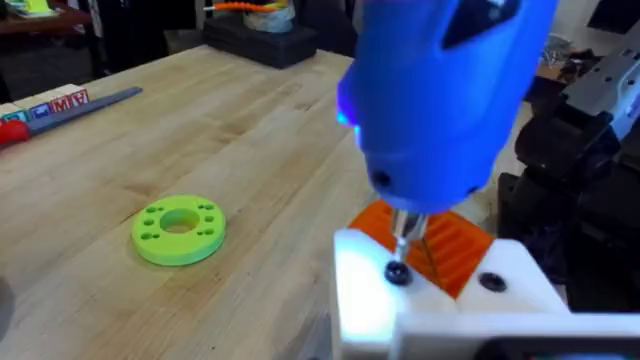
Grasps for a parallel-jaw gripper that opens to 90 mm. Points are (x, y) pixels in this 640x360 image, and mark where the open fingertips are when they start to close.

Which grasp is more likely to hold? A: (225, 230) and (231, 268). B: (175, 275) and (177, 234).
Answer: B

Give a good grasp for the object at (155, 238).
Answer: [[179, 283], [180, 228]]

